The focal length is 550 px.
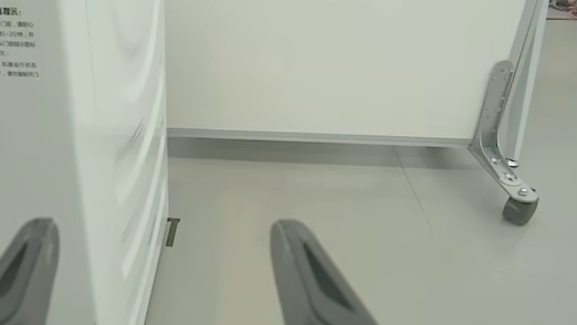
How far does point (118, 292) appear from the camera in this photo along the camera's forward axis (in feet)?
1.60

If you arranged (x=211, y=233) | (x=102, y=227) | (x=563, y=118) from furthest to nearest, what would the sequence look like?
(x=563, y=118) > (x=211, y=233) > (x=102, y=227)

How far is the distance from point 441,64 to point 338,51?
176 millimetres

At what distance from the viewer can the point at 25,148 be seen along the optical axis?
341 millimetres

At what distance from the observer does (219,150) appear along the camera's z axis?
3.728 ft

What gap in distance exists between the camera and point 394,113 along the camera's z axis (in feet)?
3.55

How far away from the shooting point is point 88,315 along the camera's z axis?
423mm

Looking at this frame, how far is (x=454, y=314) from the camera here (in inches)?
31.47

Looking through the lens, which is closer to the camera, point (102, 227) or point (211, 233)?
point (102, 227)

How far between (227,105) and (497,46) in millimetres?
460

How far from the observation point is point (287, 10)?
95.8cm

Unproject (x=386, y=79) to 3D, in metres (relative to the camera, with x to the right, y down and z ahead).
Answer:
(0.163, -0.147, 1.044)

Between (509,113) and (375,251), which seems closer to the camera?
(375,251)

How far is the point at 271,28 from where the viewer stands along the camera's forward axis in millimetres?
971

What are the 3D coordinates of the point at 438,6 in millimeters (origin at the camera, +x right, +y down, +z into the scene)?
(233, -254, 987)

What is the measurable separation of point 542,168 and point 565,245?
10.50 inches

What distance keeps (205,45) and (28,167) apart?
66.0cm

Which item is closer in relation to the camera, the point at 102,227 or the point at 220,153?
the point at 102,227

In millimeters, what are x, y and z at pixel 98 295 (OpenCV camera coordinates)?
(-152, 109, 424)

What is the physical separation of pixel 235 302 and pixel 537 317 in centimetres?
39.6

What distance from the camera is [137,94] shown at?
1.768ft

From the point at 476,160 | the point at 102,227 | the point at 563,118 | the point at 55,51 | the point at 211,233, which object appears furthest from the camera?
the point at 563,118

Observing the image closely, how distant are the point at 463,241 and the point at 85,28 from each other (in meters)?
0.76
